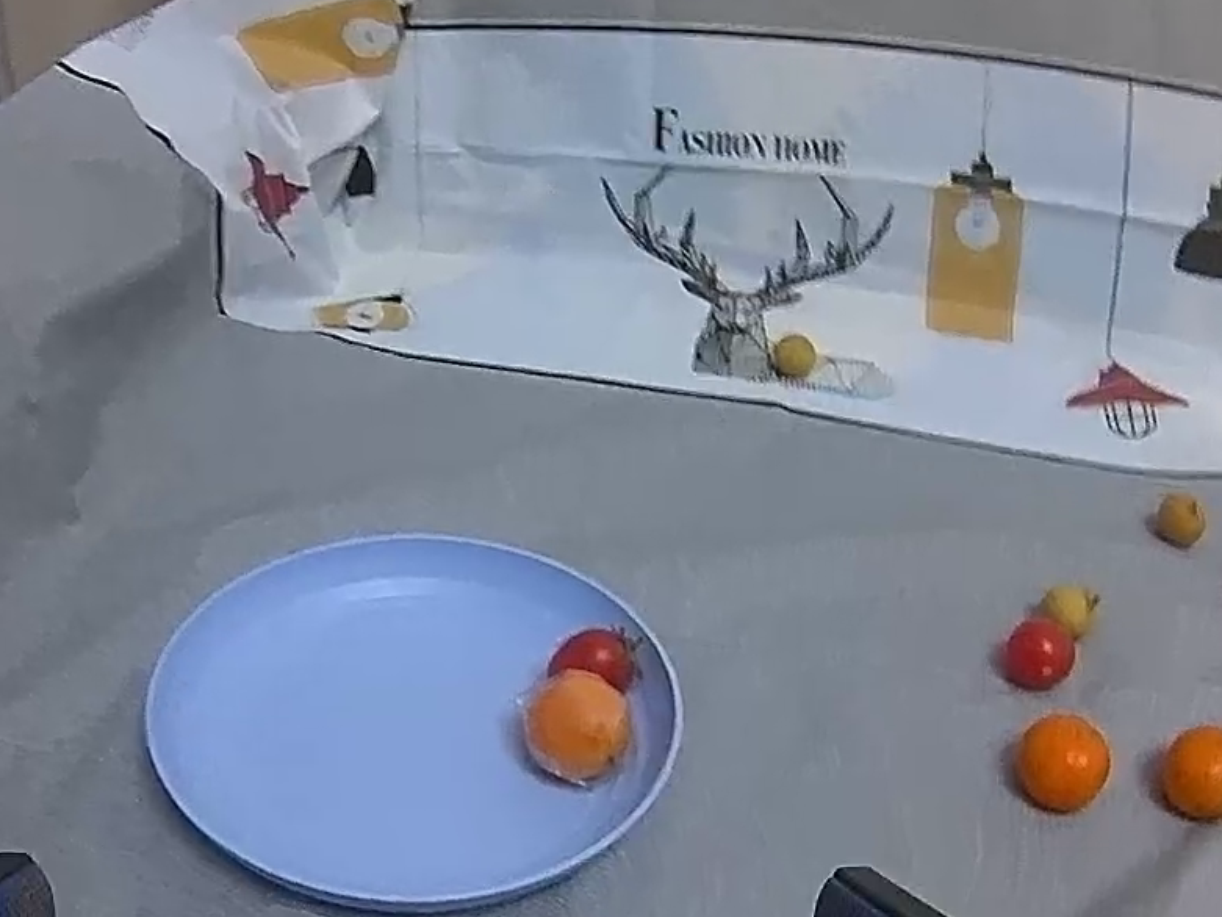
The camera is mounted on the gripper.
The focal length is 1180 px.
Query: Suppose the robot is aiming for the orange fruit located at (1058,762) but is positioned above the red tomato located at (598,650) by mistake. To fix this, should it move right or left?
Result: Right
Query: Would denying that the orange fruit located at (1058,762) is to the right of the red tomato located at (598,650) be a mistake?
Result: Yes
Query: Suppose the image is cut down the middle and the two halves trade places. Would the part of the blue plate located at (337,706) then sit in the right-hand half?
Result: Yes
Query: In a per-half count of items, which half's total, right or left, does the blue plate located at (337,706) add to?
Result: Left
